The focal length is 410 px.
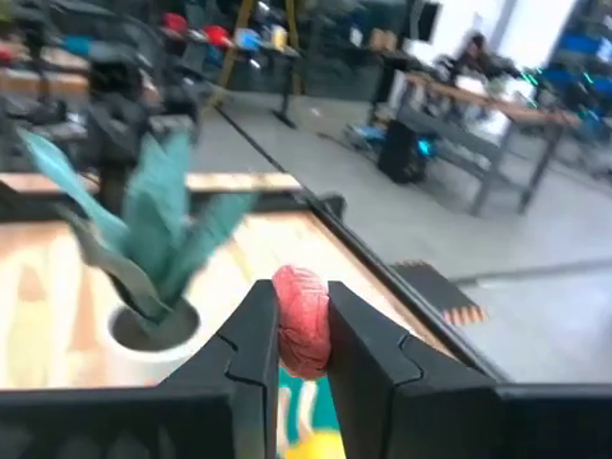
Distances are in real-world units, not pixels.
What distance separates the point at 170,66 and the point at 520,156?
4045 millimetres

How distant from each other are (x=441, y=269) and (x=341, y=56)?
2974mm

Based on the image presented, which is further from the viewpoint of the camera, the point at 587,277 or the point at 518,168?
the point at 518,168

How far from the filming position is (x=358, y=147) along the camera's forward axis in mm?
3994

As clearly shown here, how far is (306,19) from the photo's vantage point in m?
4.216

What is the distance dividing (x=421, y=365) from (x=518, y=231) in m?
3.303

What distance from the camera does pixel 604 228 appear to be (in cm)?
340.3

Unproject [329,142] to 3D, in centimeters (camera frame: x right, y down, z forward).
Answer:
(21.5, -83.3, 399.2)

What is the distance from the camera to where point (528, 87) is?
10.541 feet

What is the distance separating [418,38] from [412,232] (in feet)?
6.642

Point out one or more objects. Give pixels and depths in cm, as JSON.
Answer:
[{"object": "small red toy fruit", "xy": [301, 334], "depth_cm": 9.1}]

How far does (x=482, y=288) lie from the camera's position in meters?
2.264

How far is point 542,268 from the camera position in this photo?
2.598 meters

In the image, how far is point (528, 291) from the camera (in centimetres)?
233.8

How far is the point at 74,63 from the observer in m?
1.509

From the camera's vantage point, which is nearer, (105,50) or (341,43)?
(105,50)

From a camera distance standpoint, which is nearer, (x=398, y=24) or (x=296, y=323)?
(x=296, y=323)

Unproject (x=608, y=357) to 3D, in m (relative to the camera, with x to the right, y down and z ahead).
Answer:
(1.356, 0.577, 1.972)
